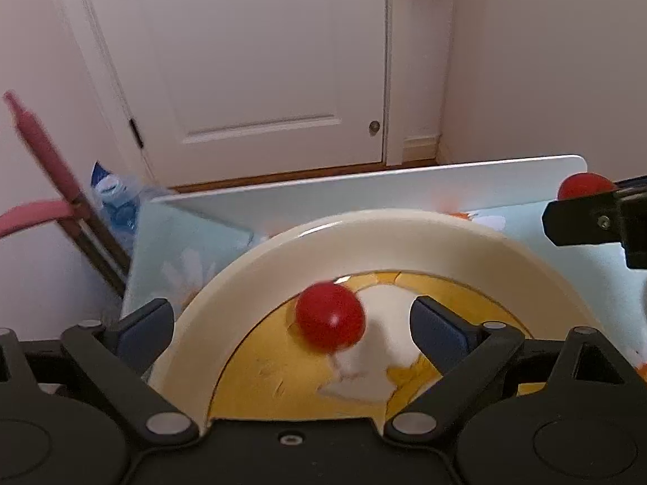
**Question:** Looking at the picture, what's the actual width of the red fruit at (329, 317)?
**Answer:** 3.0 centimetres.

